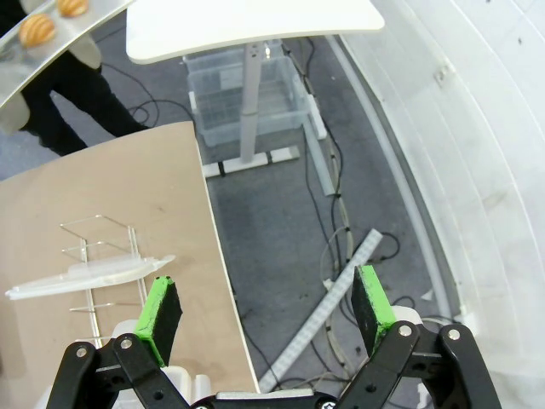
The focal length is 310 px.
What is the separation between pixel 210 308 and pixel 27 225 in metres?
0.353

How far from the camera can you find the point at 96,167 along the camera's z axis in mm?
453

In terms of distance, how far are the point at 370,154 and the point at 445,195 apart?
1.457 feet

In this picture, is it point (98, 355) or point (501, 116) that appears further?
point (501, 116)

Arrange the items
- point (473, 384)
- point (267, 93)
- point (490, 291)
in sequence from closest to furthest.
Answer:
1. point (473, 384)
2. point (490, 291)
3. point (267, 93)

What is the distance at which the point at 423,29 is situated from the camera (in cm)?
102.4

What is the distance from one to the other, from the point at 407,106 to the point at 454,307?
99.9cm

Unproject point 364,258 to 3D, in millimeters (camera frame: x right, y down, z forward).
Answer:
(413, 216, 1350)

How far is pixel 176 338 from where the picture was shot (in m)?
0.394

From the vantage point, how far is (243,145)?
1255mm

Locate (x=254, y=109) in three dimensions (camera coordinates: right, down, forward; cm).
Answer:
(-6.1, -34.0, 100.5)

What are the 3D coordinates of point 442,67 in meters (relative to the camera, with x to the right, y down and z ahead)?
(0.680, -0.572, 1.018)

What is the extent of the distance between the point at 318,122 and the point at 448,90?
0.667 metres

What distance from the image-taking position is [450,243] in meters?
1.277

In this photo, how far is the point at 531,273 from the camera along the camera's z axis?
809 millimetres

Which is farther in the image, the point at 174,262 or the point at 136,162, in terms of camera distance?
the point at 136,162

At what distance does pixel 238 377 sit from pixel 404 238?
1238 mm

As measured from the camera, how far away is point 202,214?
44.6 cm

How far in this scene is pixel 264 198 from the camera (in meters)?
1.406

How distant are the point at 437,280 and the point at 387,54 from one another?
114.4 centimetres

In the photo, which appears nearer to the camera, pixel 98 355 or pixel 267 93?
pixel 98 355

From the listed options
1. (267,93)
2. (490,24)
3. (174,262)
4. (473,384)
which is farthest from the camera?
(267,93)

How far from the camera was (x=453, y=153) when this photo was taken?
112.1 cm
